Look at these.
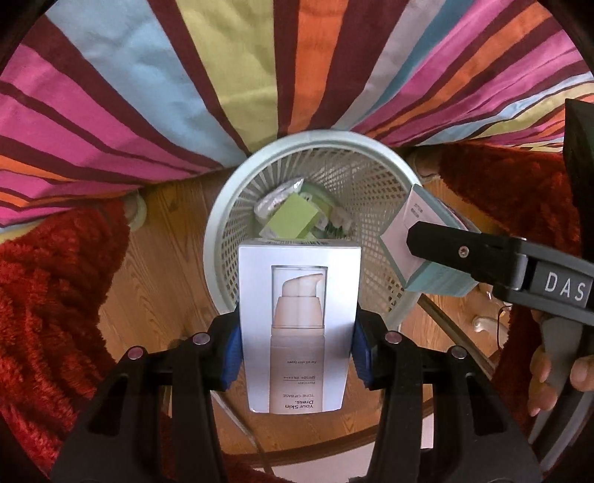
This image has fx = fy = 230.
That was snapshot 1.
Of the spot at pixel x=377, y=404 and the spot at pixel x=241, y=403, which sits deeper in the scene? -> spot at pixel x=377, y=404
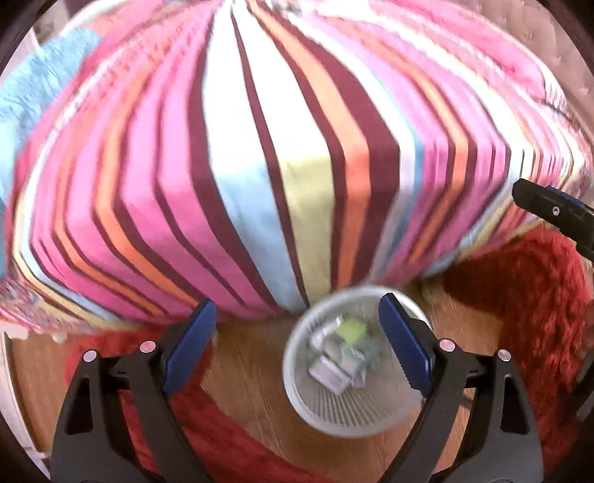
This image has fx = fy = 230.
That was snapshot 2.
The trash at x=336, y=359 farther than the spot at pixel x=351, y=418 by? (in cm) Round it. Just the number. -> 12
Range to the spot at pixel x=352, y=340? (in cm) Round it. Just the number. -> 41
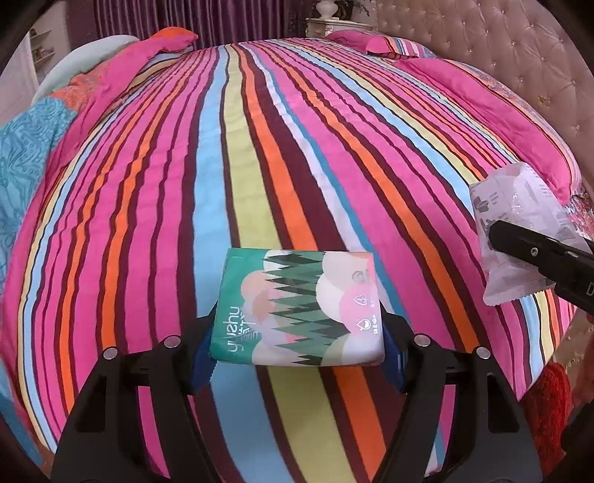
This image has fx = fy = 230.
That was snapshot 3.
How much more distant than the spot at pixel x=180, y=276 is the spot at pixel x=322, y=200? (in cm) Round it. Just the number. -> 4
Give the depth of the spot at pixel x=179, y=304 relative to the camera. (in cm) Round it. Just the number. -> 14
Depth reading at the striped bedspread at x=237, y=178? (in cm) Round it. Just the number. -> 21
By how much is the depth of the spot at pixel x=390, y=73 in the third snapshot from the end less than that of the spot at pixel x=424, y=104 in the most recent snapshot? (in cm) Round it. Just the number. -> 29
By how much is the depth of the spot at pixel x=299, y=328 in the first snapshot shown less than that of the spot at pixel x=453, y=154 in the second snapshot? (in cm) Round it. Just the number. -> 5
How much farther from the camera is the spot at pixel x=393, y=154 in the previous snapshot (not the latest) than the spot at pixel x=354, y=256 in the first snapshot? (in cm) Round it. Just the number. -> 5
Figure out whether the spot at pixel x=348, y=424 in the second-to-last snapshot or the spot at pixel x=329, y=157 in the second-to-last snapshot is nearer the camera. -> spot at pixel x=329, y=157 in the second-to-last snapshot
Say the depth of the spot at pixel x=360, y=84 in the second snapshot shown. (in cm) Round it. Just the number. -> 14
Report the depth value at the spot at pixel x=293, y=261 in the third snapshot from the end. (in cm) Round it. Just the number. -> 8
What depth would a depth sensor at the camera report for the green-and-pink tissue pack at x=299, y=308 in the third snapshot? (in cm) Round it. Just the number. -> 9
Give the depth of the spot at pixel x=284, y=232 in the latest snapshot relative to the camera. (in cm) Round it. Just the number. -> 18
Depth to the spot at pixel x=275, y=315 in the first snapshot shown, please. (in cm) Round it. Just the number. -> 9
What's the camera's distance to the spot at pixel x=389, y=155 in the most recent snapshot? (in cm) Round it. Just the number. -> 24
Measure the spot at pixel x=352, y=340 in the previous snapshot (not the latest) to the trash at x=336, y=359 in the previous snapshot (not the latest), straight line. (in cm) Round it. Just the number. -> 5
